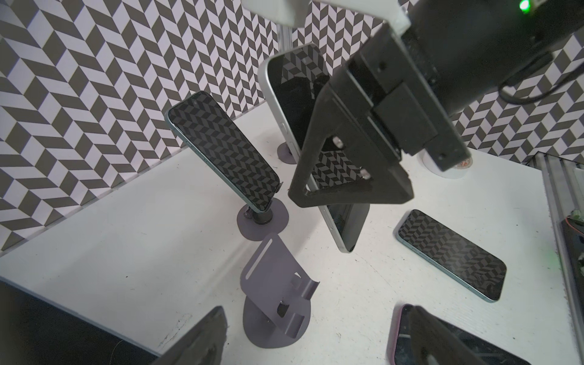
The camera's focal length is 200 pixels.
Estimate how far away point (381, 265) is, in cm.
29.5
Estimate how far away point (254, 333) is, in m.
0.239
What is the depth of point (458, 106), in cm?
10.4
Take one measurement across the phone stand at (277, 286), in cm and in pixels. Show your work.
Actual span ≈ 11.4 cm
Edges: (262, 347), (287, 248)
Span in pixels = √((287 − 262)² + (347 − 248)²) = 102 px
